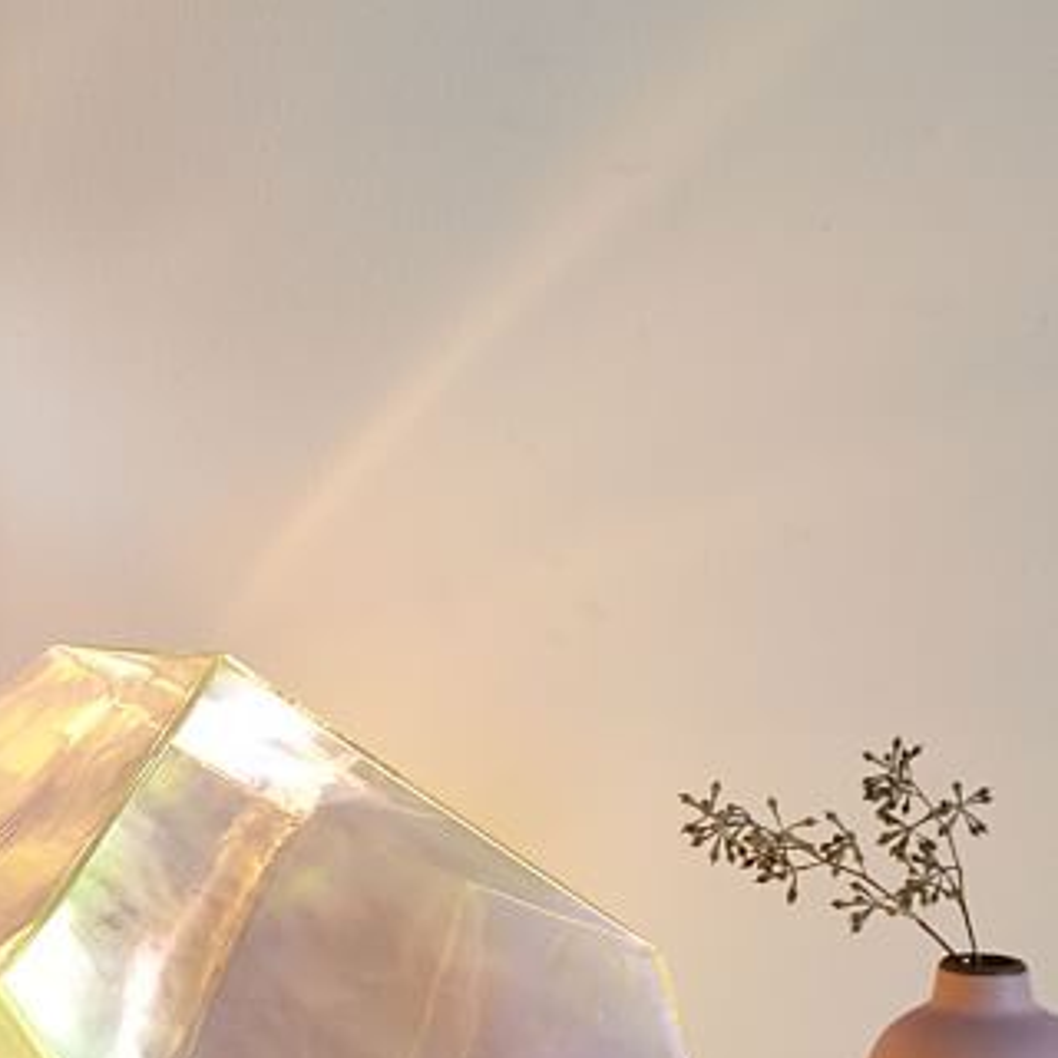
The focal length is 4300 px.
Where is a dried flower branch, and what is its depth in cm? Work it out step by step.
Position in the image: (844, 854)
Edges: (682, 828), (960, 857)
Span in the image = sqrt((960 - 682)**2 + (857 - 828)**2) = 280 px
True span ~ 9.1 cm
Distance from the camera = focal length * true span / span in the image = 4300 * 9.1 / 280 = 139.8 cm
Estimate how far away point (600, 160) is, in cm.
145.2
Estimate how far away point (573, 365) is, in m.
1.460
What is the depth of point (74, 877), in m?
1.168
